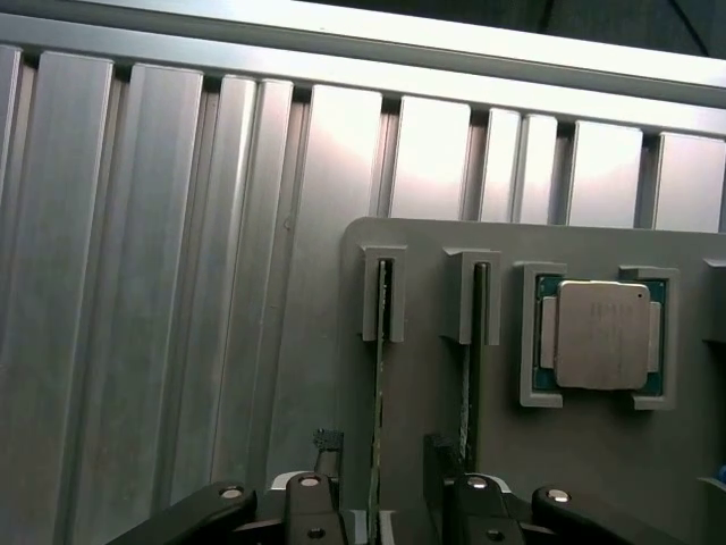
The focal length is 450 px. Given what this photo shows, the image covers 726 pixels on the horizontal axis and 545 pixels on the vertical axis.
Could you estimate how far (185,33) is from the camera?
19.6 centimetres

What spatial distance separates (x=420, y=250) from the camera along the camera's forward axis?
0.19m

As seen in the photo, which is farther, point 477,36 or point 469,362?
point 477,36

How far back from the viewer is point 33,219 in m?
0.19

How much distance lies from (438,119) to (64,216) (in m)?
0.17

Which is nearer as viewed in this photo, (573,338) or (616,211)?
(573,338)

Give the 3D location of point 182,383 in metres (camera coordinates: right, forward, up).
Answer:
(-0.078, 0.193, -0.046)

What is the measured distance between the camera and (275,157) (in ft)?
0.64

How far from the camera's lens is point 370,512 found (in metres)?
0.17

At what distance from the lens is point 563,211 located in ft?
0.66

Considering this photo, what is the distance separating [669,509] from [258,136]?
24.2cm

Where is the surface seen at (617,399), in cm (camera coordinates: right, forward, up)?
(11.0, 19.0, -5.2)

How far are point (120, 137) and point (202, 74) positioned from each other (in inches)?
1.79

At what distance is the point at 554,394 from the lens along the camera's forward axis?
0.18 meters

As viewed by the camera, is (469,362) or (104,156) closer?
(469,362)

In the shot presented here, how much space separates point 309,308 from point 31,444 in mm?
132

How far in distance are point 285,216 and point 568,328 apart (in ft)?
0.41

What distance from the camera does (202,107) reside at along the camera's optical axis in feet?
0.65

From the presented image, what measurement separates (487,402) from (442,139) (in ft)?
0.38

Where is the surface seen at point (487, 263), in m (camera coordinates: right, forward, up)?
(0.047, 0.167, 0.005)

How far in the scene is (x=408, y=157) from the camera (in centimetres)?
19.7
